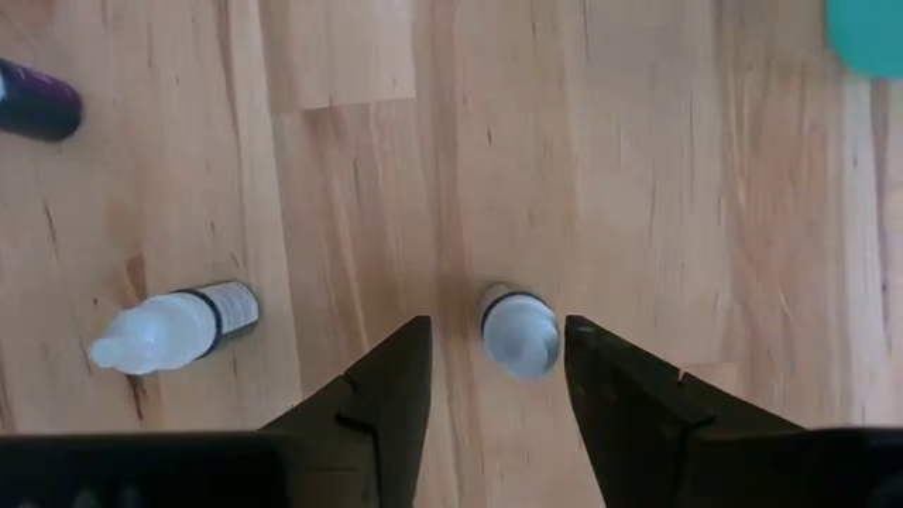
I'd like to know the width of the white-capped food coloring bottle at (518,329). [centimetres] Just the number.
Answer:
1.8
Compare the depth of the white-capped food coloring bottle at (518,329) and the table at (677,168); which is closer to the camera?
Answer:
white-capped food coloring bottle
If I drew a straight line from the white-capped food coloring bottle at (518,329) to the table at (677,168), how long would it be? [centimetres] Just the number.
Answer:
7.6
